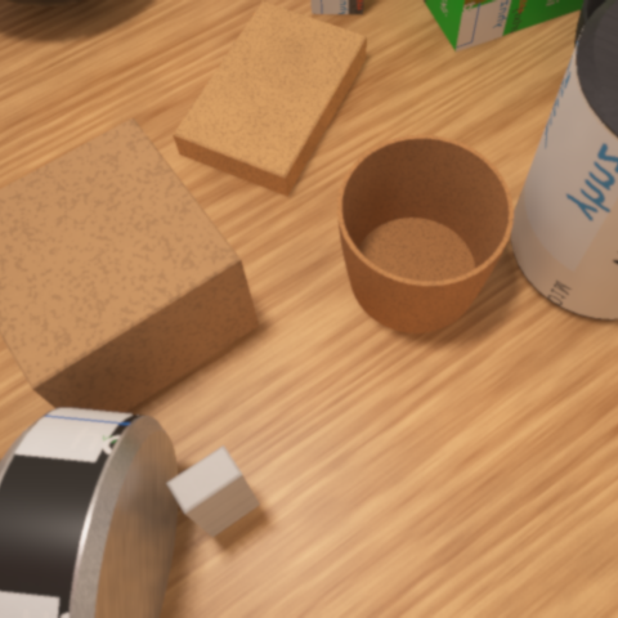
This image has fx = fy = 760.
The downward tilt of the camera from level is 65°.
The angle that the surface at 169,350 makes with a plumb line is 0°.
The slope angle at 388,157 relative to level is 87°.
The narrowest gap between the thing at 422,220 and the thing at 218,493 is 0.077 m.
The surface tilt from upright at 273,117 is 90°.
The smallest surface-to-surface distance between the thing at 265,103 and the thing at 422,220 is 0.037 m.
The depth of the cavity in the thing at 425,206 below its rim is 0.050 m.
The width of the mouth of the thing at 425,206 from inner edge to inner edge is 0.059 m.
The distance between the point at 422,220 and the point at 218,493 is 0.151 m.
